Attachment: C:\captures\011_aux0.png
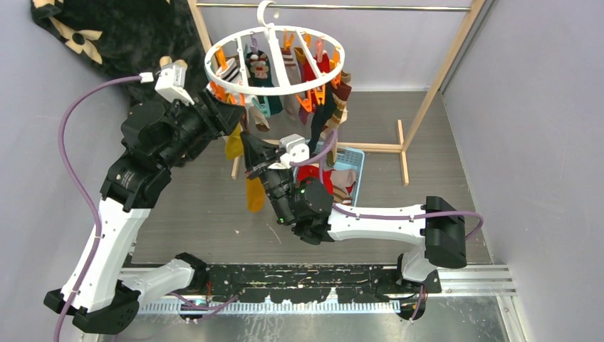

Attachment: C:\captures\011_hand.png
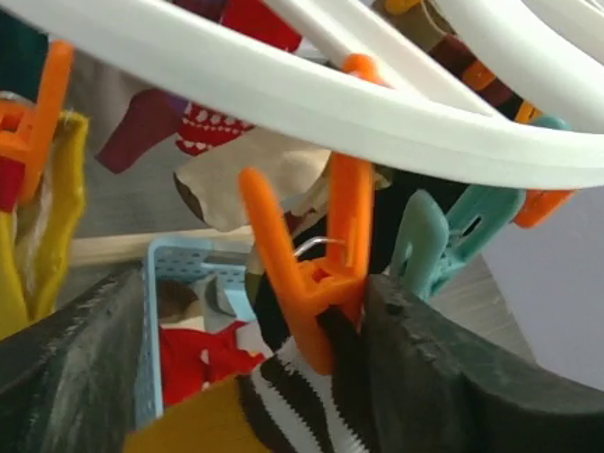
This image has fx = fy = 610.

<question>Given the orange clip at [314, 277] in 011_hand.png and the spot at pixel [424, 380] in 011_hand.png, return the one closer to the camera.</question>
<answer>It's the spot at pixel [424, 380] in 011_hand.png.</answer>
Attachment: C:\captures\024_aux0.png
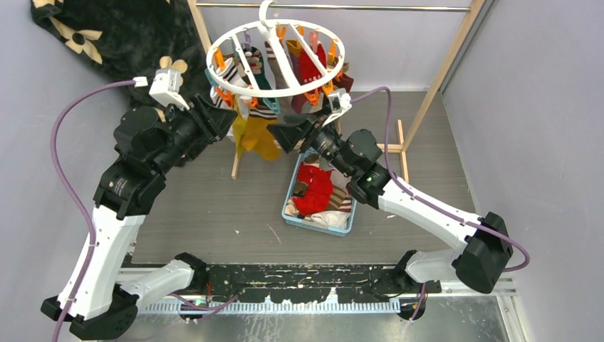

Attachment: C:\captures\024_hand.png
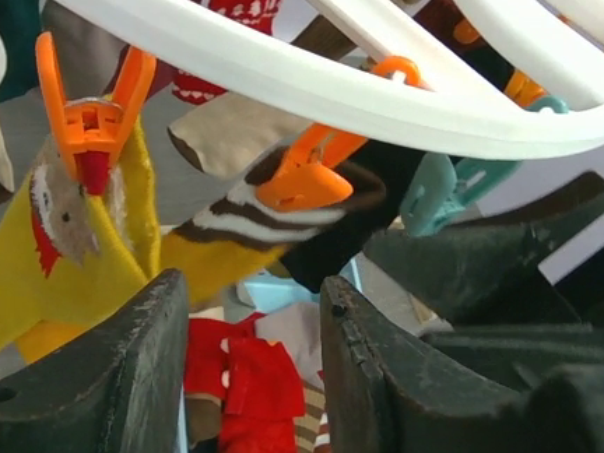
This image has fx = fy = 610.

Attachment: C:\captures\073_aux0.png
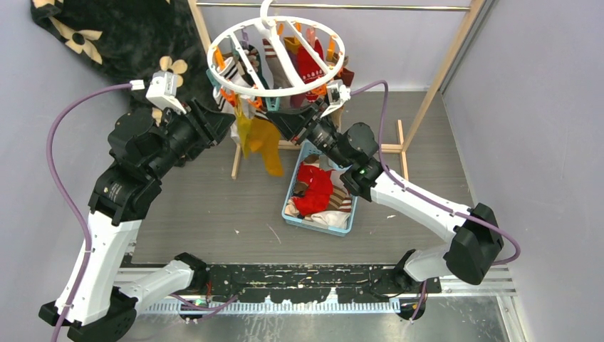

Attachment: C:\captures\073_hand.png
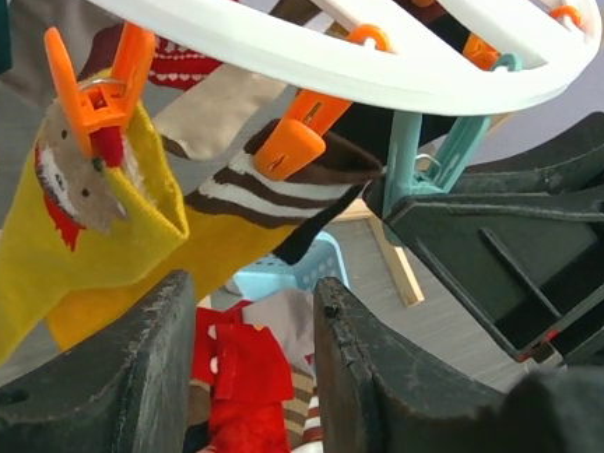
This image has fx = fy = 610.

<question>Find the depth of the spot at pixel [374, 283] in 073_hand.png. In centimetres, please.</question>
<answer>77.9 cm, roughly.</answer>
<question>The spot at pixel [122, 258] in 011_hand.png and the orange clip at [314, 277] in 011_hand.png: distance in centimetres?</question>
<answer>approx 50.0 cm</answer>
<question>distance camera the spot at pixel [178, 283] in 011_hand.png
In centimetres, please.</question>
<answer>62.1 cm from the camera.</answer>
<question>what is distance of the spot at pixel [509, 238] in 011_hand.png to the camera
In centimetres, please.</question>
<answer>It's about 91.3 cm away.</answer>
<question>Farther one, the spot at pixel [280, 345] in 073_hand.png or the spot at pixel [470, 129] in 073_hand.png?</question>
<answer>The spot at pixel [280, 345] in 073_hand.png is the farther one.</answer>
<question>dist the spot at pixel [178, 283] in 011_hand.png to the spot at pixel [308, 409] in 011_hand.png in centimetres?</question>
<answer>I'd say 49.1 cm.</answer>
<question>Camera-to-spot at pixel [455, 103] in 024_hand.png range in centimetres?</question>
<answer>It's 15.5 cm away.</answer>
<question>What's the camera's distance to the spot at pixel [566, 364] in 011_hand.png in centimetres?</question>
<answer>That's 87.5 cm.</answer>
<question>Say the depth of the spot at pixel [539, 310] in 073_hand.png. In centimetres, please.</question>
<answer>It's roughly 23.8 cm from the lens.</answer>
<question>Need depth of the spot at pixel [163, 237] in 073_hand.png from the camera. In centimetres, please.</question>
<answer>The camera is 19.7 cm from the spot at pixel [163, 237] in 073_hand.png.</answer>
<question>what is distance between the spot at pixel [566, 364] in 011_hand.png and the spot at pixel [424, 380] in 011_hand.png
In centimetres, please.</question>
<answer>Around 87.1 cm, point to point.</answer>
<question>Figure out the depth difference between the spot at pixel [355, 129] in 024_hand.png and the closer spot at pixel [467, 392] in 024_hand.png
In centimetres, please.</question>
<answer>That's about 7.5 cm.</answer>
